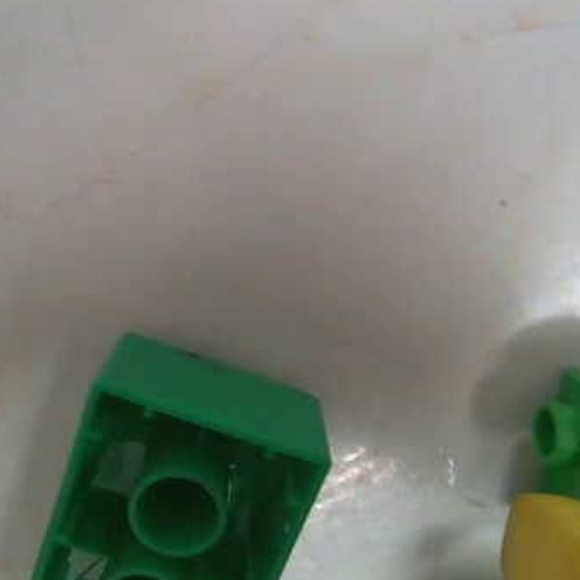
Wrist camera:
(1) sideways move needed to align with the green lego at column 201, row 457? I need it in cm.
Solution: 0.5 cm to the left
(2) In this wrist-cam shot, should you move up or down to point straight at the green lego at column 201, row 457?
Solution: up
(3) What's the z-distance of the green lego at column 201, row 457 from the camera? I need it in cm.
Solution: 9.1 cm
